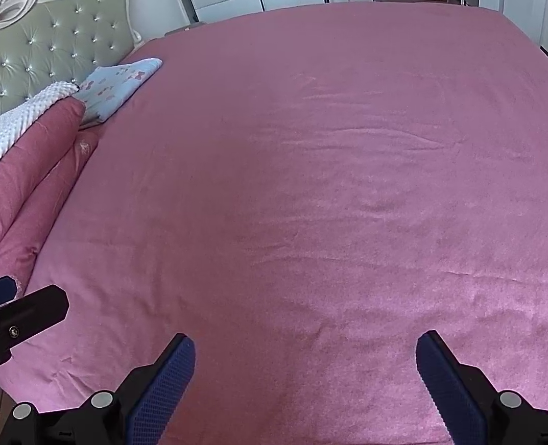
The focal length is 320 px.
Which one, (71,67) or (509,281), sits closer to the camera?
(509,281)

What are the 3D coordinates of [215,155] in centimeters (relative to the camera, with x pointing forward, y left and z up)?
(72.7, 14.0, 16.0)

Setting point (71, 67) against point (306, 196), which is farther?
point (71, 67)

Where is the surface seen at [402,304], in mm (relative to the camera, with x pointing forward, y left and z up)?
(403, -180, -115)

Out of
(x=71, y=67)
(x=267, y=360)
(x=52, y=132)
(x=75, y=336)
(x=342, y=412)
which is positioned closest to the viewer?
(x=342, y=412)

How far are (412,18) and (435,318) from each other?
4.221ft

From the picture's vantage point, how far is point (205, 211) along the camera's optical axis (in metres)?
0.63

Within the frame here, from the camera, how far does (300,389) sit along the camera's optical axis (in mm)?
368

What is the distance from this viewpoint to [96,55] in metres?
1.39

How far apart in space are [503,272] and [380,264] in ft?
0.65

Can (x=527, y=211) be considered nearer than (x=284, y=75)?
Yes

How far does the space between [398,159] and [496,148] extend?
0.23m

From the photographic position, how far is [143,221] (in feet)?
2.20

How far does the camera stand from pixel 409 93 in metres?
0.69

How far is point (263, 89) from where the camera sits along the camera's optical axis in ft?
2.82

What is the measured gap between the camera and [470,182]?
1.604ft

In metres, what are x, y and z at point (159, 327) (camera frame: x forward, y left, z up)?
(0.491, 0.201, -0.175)

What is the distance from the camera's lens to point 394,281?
427 millimetres

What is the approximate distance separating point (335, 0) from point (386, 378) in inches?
111.31

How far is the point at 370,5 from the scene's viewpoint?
123.7cm

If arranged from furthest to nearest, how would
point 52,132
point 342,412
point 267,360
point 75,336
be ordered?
point 52,132, point 75,336, point 267,360, point 342,412

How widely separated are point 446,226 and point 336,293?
21.4 centimetres

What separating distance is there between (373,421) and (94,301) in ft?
1.87
